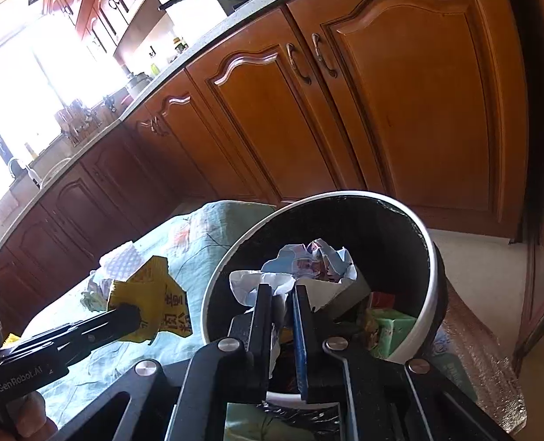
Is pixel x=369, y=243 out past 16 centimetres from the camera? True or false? true
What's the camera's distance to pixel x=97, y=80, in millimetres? The camera is 1699 millimetres from pixel x=97, y=80.
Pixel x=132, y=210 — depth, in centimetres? Estimated at 155.3 centimetres.
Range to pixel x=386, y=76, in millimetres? It's 484 millimetres away.
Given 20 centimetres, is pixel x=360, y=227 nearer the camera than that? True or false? false
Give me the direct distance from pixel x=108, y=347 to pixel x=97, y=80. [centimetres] Approximately 231.9 centimetres.
